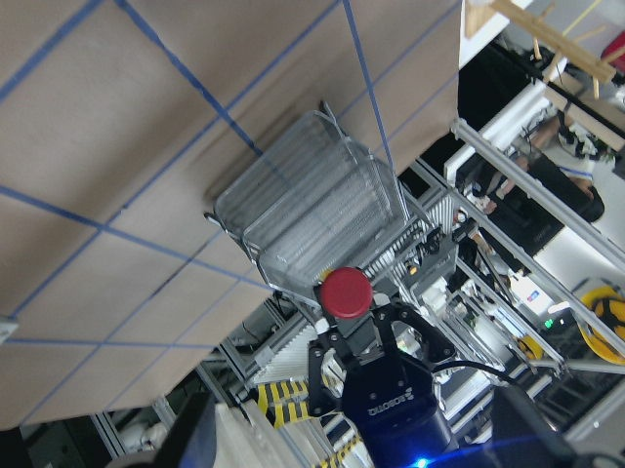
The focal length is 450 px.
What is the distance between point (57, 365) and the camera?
0.848m

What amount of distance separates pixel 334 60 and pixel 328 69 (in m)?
0.016

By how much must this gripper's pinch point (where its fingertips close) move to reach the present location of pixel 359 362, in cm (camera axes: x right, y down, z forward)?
(2.8, 5.7, 24.9)

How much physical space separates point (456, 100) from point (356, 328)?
92.3cm

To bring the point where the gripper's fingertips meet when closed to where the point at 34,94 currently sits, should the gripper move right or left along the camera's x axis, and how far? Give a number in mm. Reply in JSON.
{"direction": "left", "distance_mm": 293}

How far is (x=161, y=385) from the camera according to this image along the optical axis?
50.85 inches

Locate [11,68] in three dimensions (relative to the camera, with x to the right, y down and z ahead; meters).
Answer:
(-0.283, -0.156, 0.420)

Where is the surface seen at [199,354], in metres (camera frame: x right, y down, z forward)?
(-0.334, 0.344, 1.312)

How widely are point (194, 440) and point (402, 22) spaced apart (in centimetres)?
79.4

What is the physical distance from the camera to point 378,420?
1.171ft

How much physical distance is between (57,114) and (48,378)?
60.0 cm

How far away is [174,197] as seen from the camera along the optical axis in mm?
713

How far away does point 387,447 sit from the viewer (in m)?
0.347

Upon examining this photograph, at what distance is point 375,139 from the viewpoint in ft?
3.379

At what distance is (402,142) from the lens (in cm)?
115.0

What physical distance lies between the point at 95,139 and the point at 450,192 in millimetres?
1599

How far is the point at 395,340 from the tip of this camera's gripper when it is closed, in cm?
27.4

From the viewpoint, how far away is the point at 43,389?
88.0 centimetres

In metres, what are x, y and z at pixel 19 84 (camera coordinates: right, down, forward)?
(-0.285, -0.146, 0.435)

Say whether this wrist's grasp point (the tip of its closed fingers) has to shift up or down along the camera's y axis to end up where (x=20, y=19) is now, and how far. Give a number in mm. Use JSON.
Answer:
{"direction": "up", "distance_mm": 248}

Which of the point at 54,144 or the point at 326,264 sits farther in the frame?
the point at 326,264

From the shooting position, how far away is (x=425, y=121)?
1.144 meters

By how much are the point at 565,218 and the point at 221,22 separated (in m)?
0.967

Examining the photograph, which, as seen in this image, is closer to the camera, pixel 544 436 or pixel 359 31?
pixel 544 436

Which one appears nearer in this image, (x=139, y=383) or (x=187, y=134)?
(x=187, y=134)

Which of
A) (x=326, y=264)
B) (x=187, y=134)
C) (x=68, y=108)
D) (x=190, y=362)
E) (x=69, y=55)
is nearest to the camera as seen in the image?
(x=69, y=55)

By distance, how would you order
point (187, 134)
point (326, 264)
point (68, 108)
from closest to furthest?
point (68, 108) → point (187, 134) → point (326, 264)
